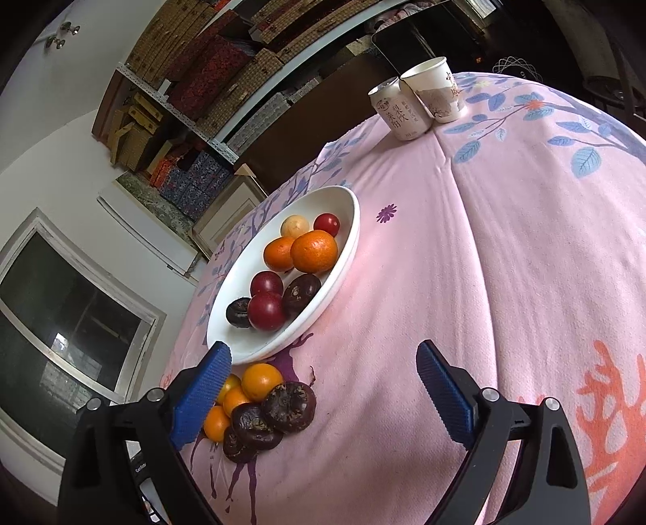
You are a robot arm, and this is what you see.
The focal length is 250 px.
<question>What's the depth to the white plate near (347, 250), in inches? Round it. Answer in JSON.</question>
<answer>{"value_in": 8}</answer>
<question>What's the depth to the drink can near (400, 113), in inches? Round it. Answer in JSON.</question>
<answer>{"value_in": 11}</answer>
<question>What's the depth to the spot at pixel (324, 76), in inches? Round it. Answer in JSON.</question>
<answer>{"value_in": 36}</answer>
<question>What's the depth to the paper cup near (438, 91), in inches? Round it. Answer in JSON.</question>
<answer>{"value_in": 9}</answer>
